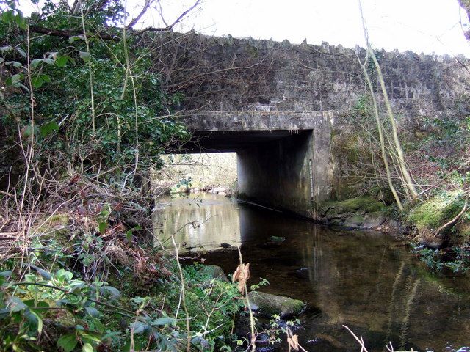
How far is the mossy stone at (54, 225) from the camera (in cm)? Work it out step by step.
Endpoints: (36, 230), (67, 230)
Physical size ~ 22.7 cm
Size in the image = 67 - 36 = 31 px
Focal length ~ 390 px
Depth = focal length * physical size / size in the image = 390 * 22.7 / 31 = 285.6 cm
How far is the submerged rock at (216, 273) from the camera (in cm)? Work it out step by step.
Endpoints: (199, 272), (227, 277)
Physical size ~ 34.2 cm
Size in the image = sqrt((227 - 199)**2 + (277 - 272)**2) = 28 px
Depth = focal length * physical size / size in the image = 390 * 34.2 / 28 = 476.4 cm
